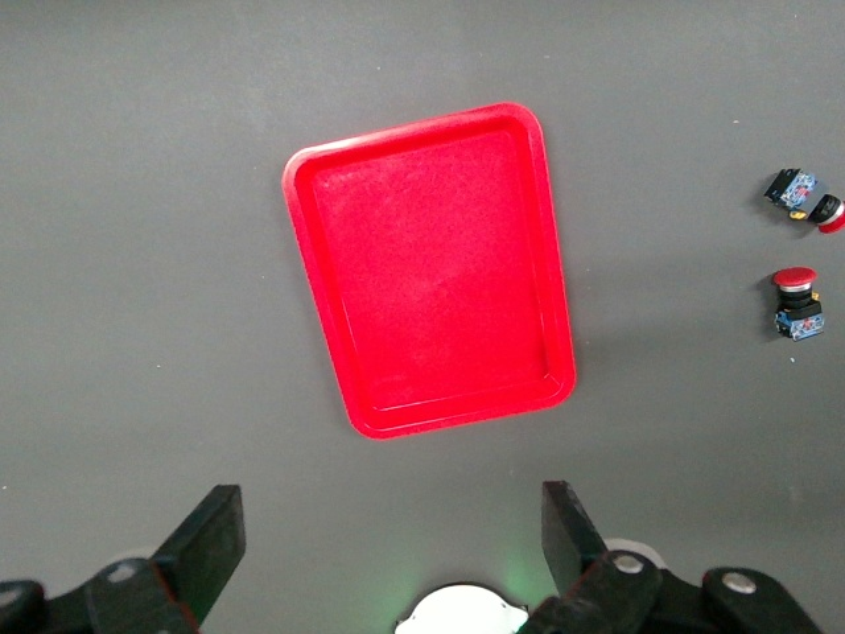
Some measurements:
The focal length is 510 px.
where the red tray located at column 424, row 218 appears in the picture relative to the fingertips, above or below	above
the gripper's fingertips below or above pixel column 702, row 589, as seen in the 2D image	above
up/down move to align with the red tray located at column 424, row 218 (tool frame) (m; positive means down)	-0.14
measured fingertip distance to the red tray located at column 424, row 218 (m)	0.42
